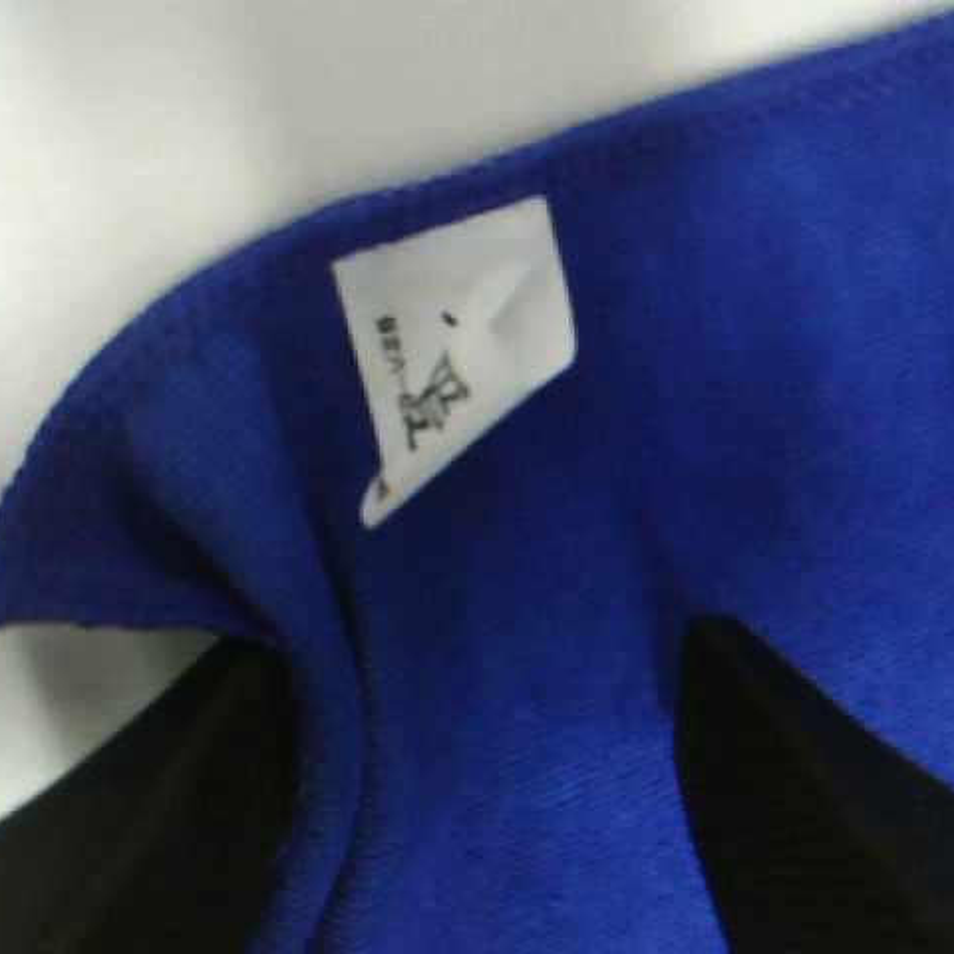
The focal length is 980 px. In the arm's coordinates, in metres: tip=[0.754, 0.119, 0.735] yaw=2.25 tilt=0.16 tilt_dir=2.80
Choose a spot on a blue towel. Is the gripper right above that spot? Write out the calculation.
Blue towel: at (829, 422)
Spot straight below the gripper: (472, 670)
Offset right in the picture ≈ 0.046 m
Offset up in the picture ≈ 0.033 m
Picture right, in the arm's axes = (cos(yaw), sin(yaw)) = (cos(2.25), sin(2.25)) = (-0.628, 0.778)
Picture up, in the arm's axes = (-sin(yaw), cos(yaw)) = (-0.778, -0.628)
Move = offset right × picture right + offset up × picture up = 0.046 × (-0.628, 0.778) + 0.033 × (-0.778, -0.628) = (-0.055, 0.015) m
Goal = tip + move = (0.754, 0.119) + (-0.055, 0.015) = (0.699, 0.134) m
Length of the move = √((-0.055)² + 0.015²) = 0.057 m
Lined up (within 0.02 m)? 0.057 ≥ 0.02, so no
